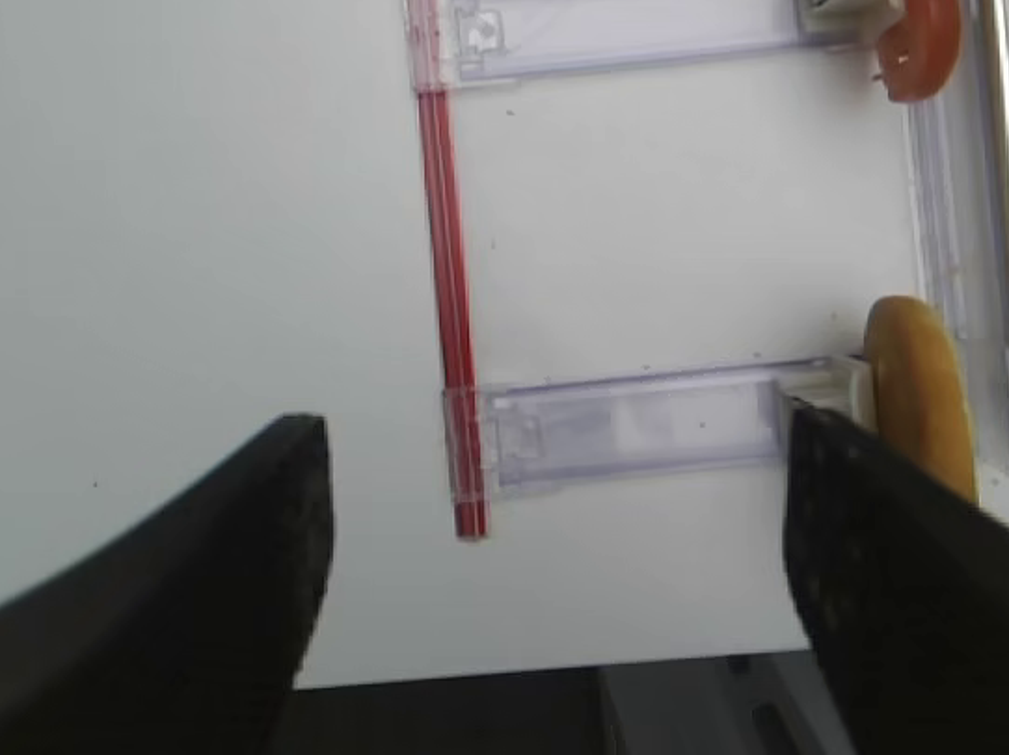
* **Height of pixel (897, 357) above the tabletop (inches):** 3
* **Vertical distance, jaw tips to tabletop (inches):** 8
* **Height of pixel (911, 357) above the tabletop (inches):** 3
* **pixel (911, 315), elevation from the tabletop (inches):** 3
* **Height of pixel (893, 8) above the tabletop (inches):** 2
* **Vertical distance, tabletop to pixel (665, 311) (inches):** 0
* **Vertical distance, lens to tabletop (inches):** 12
